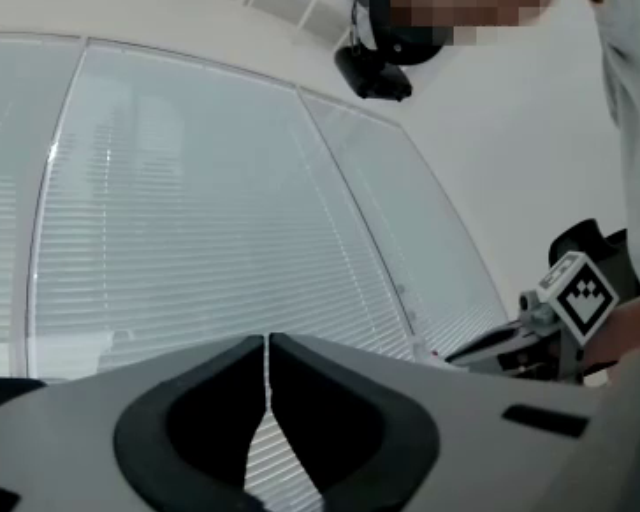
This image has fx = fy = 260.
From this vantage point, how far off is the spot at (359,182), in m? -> Roughly 1.23 metres
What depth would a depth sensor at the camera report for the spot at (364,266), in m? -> Roughly 1.00 metres
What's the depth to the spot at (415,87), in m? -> Roughly 2.13 metres
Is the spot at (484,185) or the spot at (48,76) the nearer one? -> The spot at (48,76)
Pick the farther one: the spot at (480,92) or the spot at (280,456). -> The spot at (480,92)
